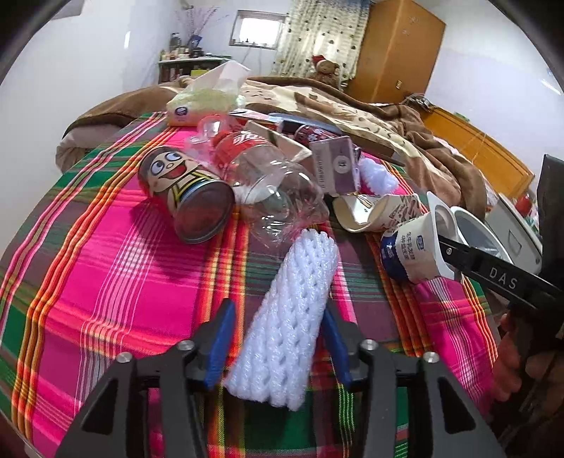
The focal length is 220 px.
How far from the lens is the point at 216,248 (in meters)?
0.15

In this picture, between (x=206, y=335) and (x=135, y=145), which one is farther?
(x=135, y=145)

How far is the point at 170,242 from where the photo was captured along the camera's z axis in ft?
0.49

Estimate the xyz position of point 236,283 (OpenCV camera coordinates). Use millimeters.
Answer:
(-28, 23, 139)

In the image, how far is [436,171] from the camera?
0.68m

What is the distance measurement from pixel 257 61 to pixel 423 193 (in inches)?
100.49

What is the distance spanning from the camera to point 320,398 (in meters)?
0.10

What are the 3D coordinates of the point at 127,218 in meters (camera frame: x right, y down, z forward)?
(-0.133, -0.025, 0.154)

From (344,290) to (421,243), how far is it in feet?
0.21

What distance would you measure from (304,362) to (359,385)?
0.088 ft

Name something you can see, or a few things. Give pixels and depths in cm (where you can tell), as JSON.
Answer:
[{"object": "crushed paper cup", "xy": [381, 211], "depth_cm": 16.7}, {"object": "plaid cloth", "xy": [105, 264], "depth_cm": 12.1}, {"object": "cartoon chip can", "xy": [183, 194], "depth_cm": 12.3}, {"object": "white foam net sleeve", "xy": [286, 317]}, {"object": "clear cola bottle", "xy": [268, 176]}]

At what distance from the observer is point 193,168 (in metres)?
0.14

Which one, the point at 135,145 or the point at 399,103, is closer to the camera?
the point at 135,145

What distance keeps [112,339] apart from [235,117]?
27.0cm

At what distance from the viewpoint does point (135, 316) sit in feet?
0.35

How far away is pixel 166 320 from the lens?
0.363ft

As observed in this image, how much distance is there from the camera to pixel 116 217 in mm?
152

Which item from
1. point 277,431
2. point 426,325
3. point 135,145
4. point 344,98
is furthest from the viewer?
point 344,98
